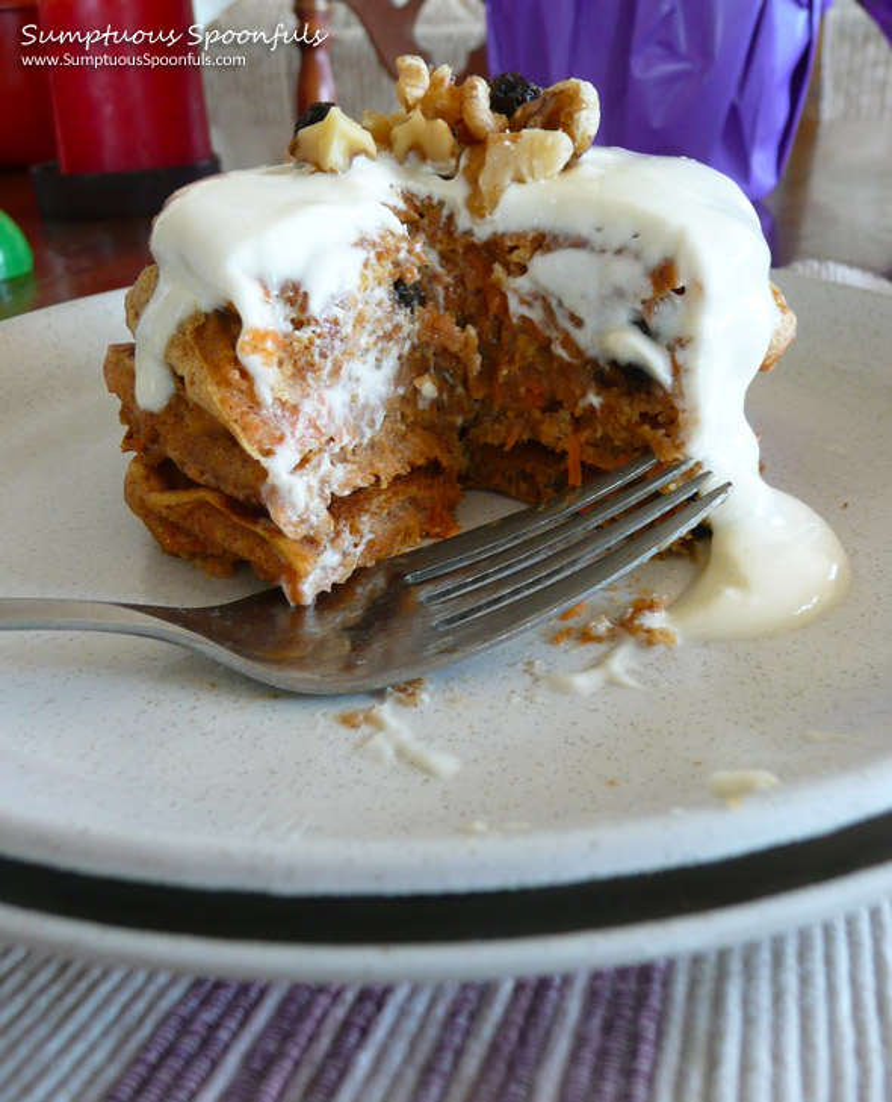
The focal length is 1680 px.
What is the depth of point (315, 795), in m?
0.193
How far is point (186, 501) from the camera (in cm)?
23.8
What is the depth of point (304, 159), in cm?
25.1
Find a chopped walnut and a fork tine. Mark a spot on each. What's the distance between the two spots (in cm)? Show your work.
Chopped walnut: pixel (513, 164), depth ≈ 24.6 cm
Fork tine: pixel (576, 573), depth ≈ 22.1 cm
Offset in the image plane ≈ 6.0 cm
Depth offset = 24.6 - 22.1 = 2.5 cm
Distance = √(offset in the image plane² + depth offset²) = √(6.0² + 2.5²) = 6.5 cm
